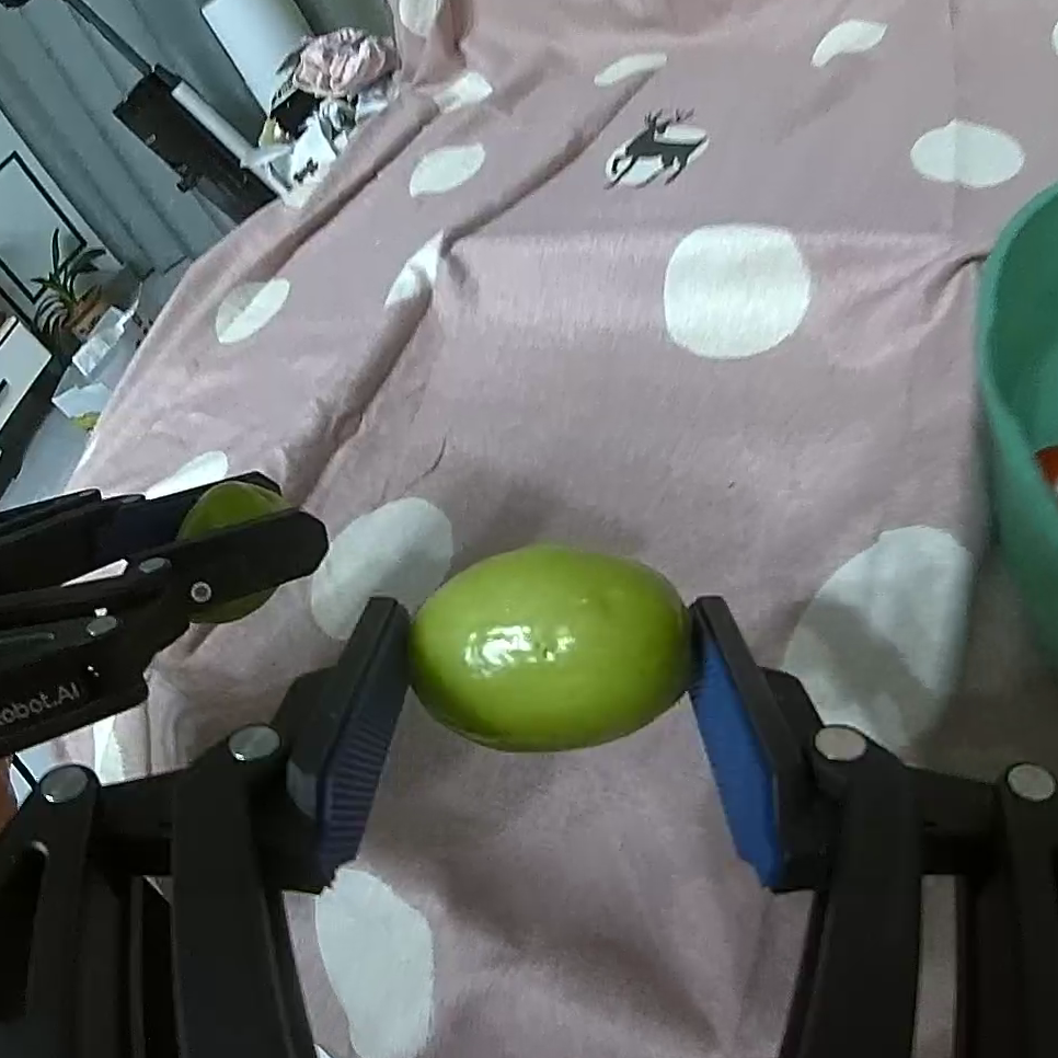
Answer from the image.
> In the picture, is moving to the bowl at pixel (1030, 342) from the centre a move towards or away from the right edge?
towards
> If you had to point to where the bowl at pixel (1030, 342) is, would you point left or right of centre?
right
